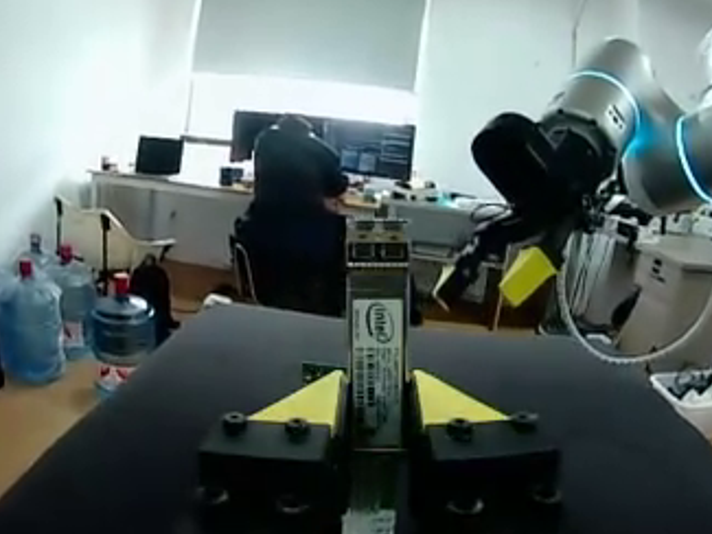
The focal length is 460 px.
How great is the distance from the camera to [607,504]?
0.34 m

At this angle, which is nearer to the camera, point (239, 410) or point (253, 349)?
point (239, 410)

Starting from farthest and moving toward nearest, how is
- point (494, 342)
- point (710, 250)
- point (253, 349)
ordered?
point (710, 250)
point (494, 342)
point (253, 349)

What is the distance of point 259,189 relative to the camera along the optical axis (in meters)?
1.90

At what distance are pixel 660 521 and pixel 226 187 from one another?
2.50 m

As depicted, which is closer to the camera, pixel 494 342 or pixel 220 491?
pixel 220 491

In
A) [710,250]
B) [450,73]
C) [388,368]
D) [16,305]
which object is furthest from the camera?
[450,73]

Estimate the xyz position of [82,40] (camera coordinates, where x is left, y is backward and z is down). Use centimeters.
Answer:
(158.9, -204.9, -121.9)

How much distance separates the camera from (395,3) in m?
2.68

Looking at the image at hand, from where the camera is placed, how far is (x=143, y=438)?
39.1 centimetres

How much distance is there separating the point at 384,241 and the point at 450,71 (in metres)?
3.01

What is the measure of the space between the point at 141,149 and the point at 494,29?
2.42 meters

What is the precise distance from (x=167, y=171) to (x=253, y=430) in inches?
112.68

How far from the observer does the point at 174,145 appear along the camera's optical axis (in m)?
2.61

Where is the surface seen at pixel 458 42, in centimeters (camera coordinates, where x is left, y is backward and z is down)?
(-67.8, -272.3, -146.8)

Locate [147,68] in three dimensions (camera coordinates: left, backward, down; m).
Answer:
(1.498, -2.803, -1.349)

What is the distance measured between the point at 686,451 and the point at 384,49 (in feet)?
9.50

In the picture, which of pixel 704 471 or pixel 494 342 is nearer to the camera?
pixel 704 471

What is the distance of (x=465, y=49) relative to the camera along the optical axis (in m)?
2.73

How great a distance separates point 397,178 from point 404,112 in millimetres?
463

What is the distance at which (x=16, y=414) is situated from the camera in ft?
4.21

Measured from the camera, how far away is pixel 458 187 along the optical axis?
116.60 inches

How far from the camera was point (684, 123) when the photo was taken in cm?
37.4
